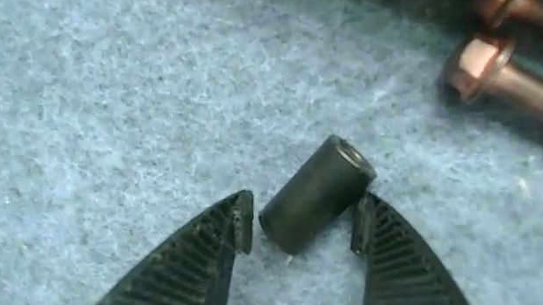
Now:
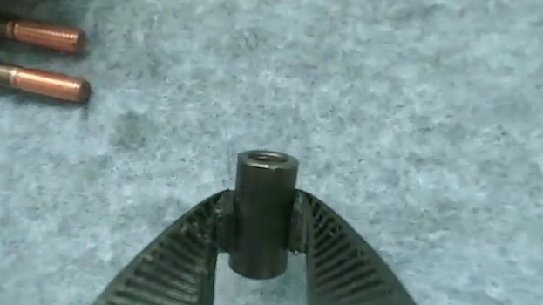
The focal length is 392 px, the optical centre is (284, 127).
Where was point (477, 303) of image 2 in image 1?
out of view
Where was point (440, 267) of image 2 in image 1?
out of view
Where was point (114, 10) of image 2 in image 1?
out of view
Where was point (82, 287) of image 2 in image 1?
out of view
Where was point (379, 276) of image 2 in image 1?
on the gripper
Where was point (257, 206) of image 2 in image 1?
moved
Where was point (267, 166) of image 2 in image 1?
moved
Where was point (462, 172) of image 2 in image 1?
out of view
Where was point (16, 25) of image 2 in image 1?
out of view
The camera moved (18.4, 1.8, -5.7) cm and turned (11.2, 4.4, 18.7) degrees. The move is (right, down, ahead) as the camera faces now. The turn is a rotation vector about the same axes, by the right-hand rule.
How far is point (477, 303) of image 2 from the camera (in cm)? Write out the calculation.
Same point in image 1: out of view, so can't triangulate
Depth ~ 13.2 cm
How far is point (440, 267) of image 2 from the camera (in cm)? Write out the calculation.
Same point in image 1: out of view, so can't triangulate
Depth ~ 13.4 cm
